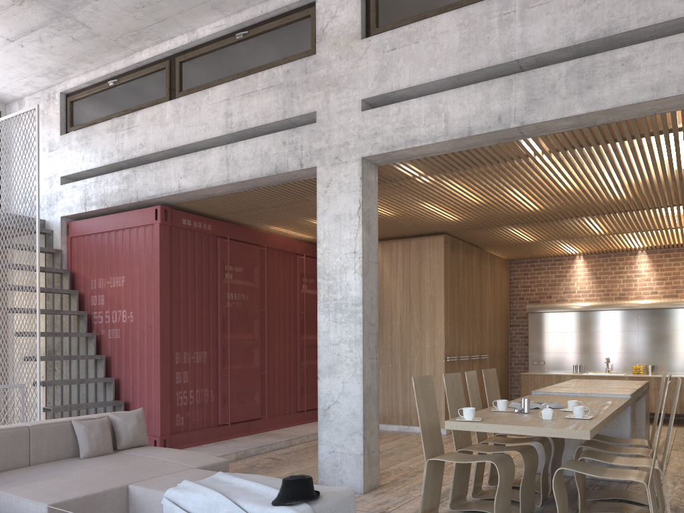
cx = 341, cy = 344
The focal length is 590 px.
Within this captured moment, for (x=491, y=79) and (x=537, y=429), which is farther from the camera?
(x=491, y=79)

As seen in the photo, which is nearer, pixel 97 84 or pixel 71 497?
pixel 71 497

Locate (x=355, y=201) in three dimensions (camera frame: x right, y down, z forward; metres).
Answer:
(0.13, -1.39, 5.69)

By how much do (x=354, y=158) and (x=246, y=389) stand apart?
13.6 feet

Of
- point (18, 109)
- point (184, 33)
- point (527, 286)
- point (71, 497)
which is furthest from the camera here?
point (527, 286)

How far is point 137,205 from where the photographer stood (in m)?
7.54

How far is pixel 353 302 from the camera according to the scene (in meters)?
5.71

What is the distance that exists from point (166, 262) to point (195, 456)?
10.3 feet

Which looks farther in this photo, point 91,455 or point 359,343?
point 359,343

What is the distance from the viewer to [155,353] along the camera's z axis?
24.1 ft

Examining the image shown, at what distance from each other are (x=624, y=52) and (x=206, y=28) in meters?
4.57

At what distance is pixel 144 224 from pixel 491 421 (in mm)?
5219

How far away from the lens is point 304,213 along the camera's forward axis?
8111 millimetres

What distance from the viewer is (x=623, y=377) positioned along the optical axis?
10.6 m

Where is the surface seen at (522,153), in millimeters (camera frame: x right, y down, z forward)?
(1728, -1831, 5601)

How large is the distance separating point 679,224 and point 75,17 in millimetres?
8656

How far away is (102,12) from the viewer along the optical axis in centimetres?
646

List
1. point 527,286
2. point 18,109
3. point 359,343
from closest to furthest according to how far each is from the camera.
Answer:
point 359,343 → point 18,109 → point 527,286

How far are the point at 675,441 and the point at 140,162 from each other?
848cm

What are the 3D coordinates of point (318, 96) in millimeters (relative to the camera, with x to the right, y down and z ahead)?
(-233, -2506, 5913)

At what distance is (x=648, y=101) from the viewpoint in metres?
4.38

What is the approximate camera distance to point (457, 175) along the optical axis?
6316 millimetres

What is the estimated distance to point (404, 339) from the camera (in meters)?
9.73
